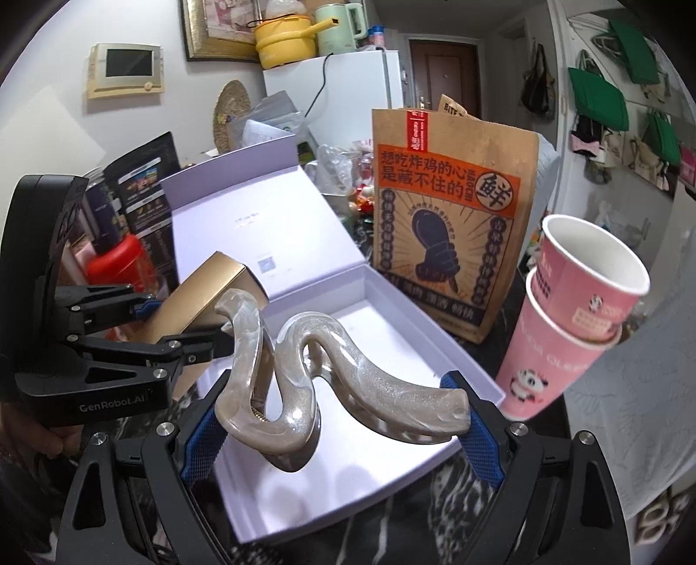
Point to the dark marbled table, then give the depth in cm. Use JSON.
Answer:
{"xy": [392, 522], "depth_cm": 15.4}

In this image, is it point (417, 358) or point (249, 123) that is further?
point (249, 123)

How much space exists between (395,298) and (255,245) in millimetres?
182

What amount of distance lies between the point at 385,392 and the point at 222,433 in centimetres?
6.2

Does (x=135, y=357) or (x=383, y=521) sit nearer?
(x=135, y=357)

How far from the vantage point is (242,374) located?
0.093 metres

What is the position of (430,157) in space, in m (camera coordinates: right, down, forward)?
(0.077, -0.122, 0.203)

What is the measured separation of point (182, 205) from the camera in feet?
1.139

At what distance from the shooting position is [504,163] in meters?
0.160

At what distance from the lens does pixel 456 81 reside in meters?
2.414

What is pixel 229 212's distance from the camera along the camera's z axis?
342 millimetres

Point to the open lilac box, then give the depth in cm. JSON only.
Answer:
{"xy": [370, 304], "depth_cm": 34.3}

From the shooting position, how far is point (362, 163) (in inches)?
23.04

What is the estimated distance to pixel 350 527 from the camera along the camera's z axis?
0.155 metres

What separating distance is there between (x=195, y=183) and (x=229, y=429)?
386 millimetres

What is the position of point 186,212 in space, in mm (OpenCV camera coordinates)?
(-235, -127, 341)

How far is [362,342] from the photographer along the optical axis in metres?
0.300

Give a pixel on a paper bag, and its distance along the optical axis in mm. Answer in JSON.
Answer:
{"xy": [453, 226], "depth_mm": 229}

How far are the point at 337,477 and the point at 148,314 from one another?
0.196 meters

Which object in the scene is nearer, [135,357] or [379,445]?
[135,357]
